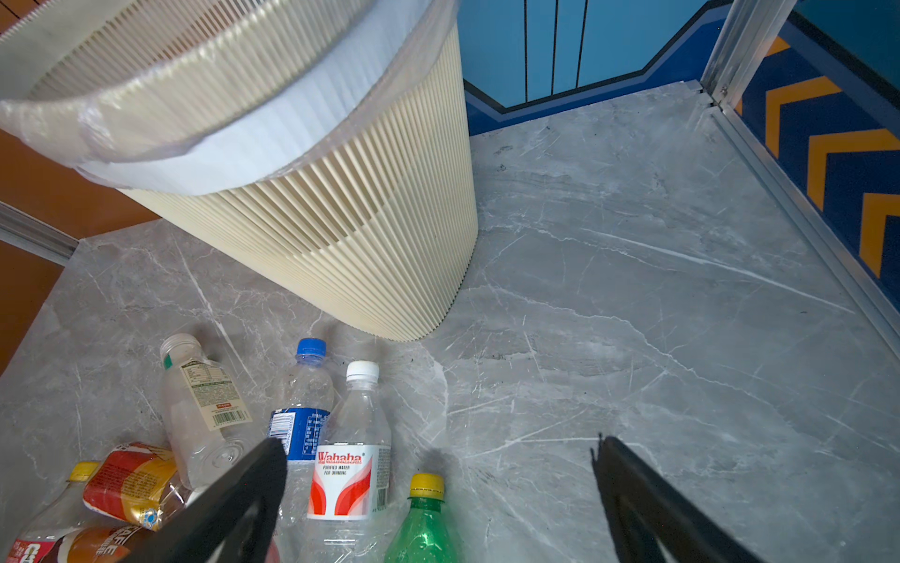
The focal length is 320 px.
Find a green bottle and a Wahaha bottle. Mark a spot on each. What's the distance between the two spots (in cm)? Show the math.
Green bottle: at (420, 544), depth ≈ 24.1 cm
Wahaha bottle: at (348, 493), depth ≈ 25.3 cm
Difference in the image plane ≈ 6.5 cm
Depth difference = 25.3 - 24.1 = 1.2 cm
Total distance = √(difference in the image plane² + depth difference²) = √(6.5² + 1.2²) = 6.6 cm
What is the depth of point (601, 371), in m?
0.300
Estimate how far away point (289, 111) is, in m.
0.122
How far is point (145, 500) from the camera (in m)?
0.298
